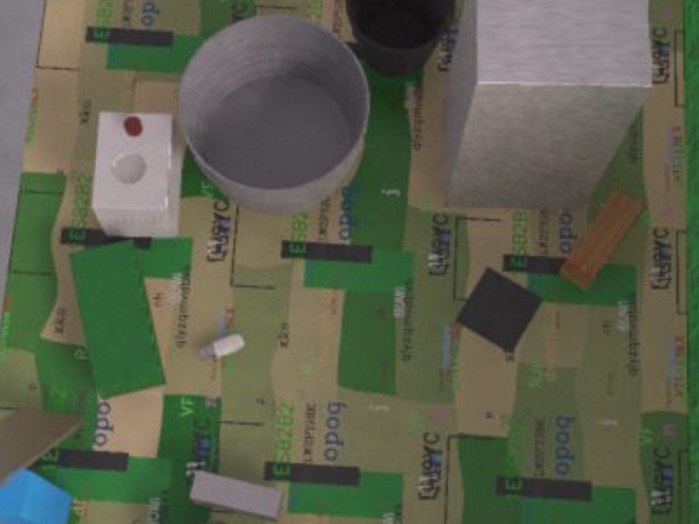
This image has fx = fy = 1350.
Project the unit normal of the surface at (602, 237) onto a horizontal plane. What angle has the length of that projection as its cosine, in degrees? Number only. 90
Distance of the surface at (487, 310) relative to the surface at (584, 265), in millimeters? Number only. 87
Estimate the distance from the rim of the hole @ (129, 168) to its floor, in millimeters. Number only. 5
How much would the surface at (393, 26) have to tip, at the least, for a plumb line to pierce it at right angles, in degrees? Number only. 0
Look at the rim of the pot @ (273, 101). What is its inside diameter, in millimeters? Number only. 145
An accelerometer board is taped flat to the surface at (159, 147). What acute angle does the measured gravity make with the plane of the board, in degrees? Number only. 90
